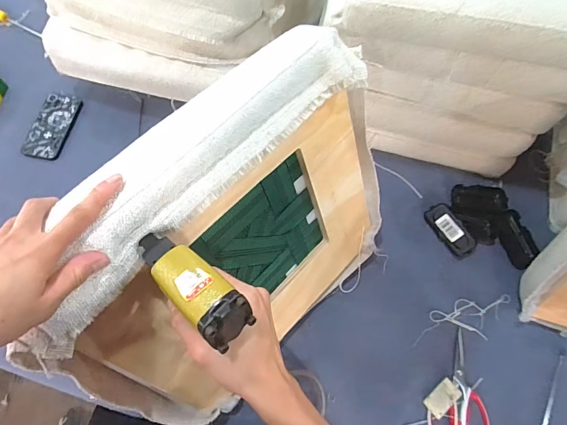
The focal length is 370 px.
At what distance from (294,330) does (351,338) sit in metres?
0.110

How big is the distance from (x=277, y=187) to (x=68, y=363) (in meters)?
0.317

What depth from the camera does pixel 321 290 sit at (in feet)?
2.242

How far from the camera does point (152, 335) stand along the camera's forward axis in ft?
1.442

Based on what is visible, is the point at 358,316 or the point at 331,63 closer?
the point at 331,63

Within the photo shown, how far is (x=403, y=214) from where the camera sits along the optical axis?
77.7 cm

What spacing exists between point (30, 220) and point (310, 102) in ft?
1.029

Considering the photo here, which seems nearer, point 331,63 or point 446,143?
point 331,63

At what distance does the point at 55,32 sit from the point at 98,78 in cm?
11.4

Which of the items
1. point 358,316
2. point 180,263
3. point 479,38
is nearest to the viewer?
point 180,263

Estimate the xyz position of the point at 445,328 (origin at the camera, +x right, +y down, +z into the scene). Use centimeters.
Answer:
(30.3, 21.8, 71.8)

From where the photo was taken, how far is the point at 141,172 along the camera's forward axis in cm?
35.5

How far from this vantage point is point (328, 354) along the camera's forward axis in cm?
69.3

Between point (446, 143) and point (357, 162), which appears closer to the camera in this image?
point (357, 162)

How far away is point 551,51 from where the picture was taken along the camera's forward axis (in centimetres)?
52.0

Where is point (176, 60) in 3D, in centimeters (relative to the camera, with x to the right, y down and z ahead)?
(-20.5, -29.3, 69.8)

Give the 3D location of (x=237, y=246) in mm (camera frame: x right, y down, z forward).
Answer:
(-62, 46, 502)

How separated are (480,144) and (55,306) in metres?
0.758

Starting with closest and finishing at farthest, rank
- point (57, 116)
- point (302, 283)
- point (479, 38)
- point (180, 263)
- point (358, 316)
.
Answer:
point (180, 263)
point (479, 38)
point (302, 283)
point (358, 316)
point (57, 116)

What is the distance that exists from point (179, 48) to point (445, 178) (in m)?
0.607

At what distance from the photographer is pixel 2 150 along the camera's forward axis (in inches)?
30.64

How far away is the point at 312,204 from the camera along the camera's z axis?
574 millimetres

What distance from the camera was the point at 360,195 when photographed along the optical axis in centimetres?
64.3
